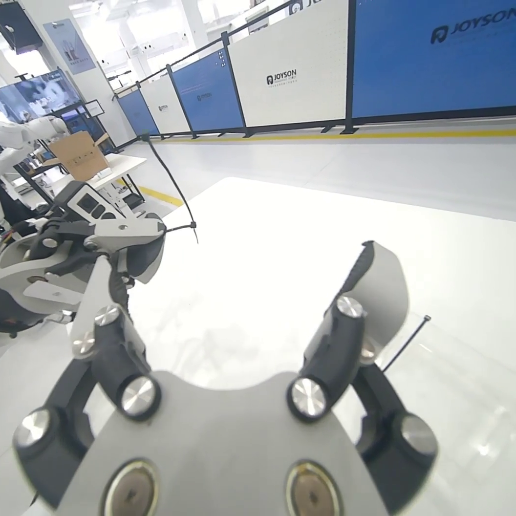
breadth of the cardboard box @ (77, 151)	24 centimeters.
